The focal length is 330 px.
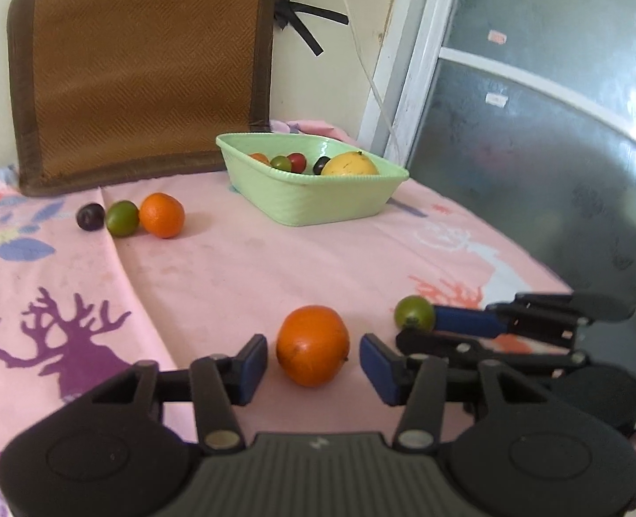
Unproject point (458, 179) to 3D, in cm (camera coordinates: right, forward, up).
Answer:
(26.2, 56.1, 14.8)

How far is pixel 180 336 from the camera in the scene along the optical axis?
0.544 ft

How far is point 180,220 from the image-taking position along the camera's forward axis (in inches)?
9.51

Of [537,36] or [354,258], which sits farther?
[537,36]

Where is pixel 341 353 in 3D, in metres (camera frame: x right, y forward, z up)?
(0.011, 0.146, -0.043)

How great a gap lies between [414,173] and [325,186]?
42.5cm

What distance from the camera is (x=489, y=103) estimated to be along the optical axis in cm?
46.4

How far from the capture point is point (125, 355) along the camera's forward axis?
5.68 inches

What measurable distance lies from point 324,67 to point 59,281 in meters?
0.556

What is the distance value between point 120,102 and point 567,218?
67.8 cm

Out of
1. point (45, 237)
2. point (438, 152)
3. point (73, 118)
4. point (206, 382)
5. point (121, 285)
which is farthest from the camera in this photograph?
point (438, 152)

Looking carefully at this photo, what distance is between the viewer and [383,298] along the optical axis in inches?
9.24

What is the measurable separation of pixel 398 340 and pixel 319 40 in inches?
21.33

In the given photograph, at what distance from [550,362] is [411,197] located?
34.9cm

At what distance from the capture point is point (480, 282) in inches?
11.23

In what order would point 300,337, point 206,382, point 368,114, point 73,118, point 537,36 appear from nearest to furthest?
point 206,382 → point 300,337 → point 73,118 → point 537,36 → point 368,114

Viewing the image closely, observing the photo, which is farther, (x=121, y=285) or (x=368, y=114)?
(x=368, y=114)

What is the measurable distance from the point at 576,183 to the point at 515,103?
165mm

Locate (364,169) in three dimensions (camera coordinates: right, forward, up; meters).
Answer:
(0.047, 0.319, 0.089)

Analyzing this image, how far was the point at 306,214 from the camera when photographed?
29.2cm

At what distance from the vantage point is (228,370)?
0.105 m

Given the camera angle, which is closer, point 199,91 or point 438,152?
point 199,91

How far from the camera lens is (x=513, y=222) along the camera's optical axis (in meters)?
0.494
